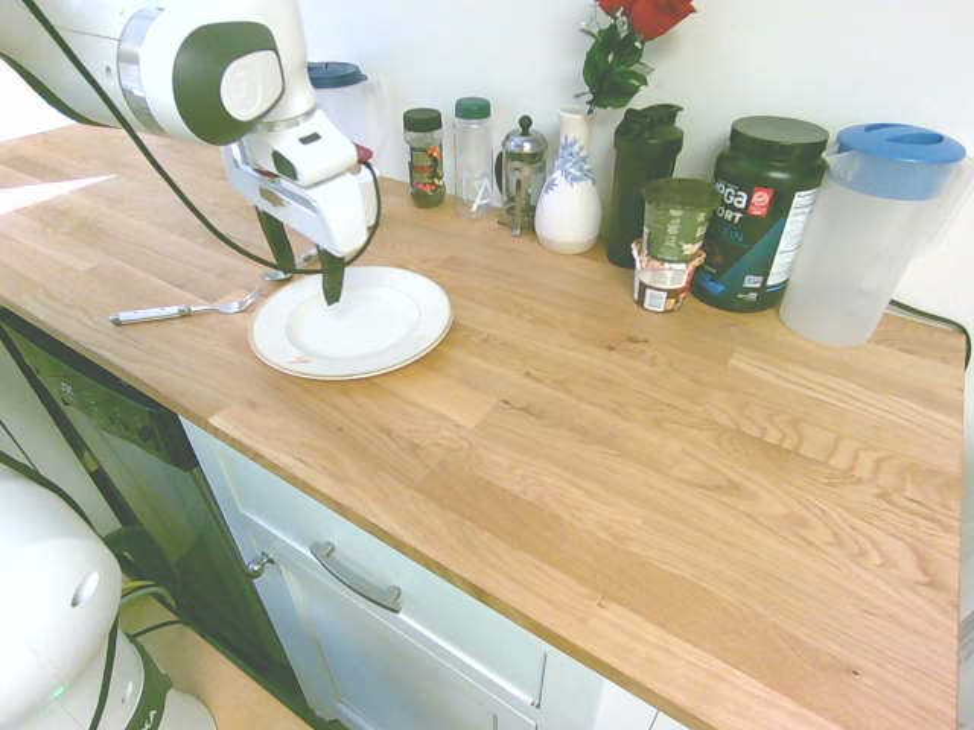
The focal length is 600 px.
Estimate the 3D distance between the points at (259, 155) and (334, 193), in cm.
7.5
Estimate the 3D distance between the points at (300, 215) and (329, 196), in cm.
6.5
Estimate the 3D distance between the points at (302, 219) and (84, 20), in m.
0.23
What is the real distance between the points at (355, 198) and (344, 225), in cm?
2.8
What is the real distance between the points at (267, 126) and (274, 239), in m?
0.17
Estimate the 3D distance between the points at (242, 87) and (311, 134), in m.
0.11
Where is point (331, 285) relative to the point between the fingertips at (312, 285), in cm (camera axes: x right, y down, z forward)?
3.5, 0.7, -5.2
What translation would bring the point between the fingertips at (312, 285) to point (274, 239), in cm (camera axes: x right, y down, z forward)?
-3.7, -4.9, -2.4
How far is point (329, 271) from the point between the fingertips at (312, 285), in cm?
7.8
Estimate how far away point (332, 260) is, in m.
0.64
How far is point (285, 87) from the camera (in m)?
0.49
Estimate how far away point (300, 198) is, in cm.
58.9
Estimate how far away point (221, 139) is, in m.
0.46
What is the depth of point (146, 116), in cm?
44.8
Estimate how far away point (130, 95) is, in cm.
43.7
